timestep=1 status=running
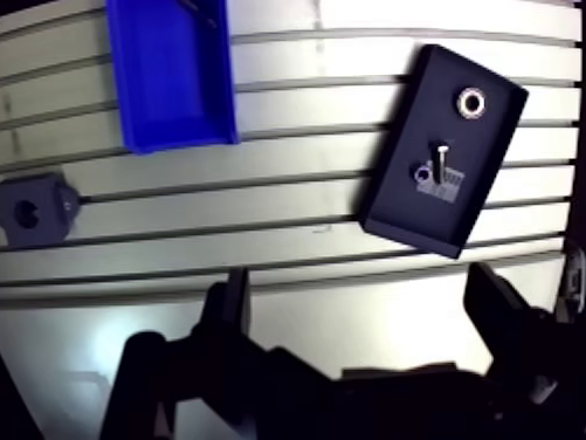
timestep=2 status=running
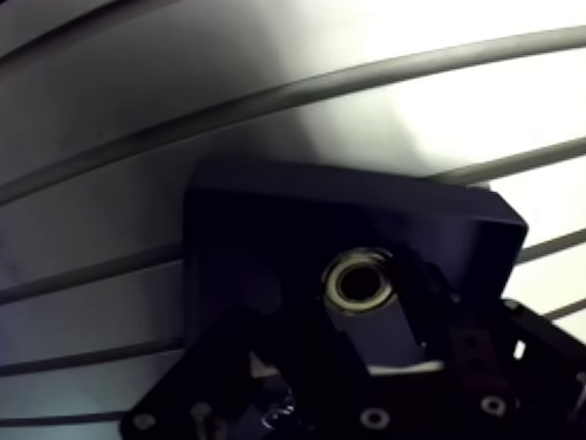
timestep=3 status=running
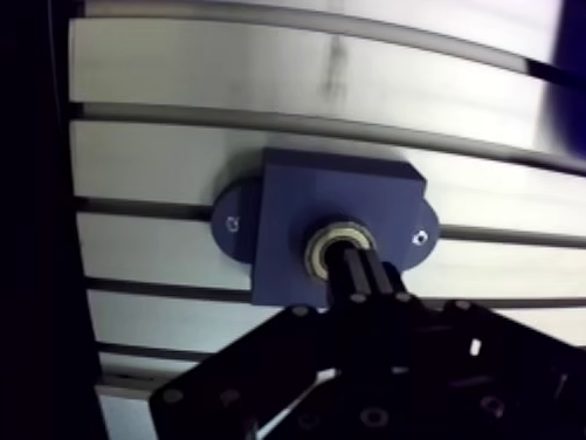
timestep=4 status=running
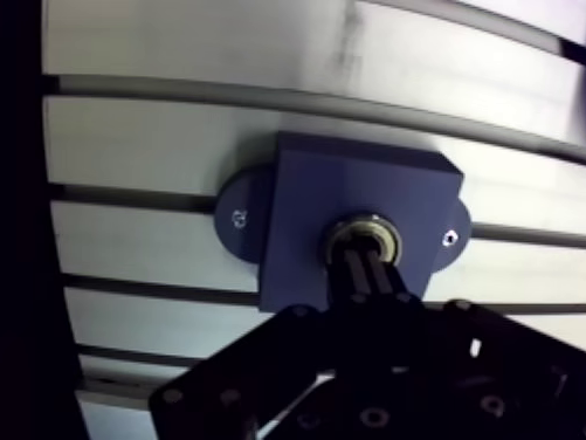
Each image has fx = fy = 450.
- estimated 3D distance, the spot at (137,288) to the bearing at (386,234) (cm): 12.8
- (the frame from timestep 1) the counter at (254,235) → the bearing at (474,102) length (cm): 28.4
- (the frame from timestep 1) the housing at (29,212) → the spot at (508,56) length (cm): 57.3
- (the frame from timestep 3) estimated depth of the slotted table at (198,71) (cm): 19.2
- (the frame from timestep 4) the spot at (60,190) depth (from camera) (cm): 19.3
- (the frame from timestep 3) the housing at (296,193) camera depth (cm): 19.7
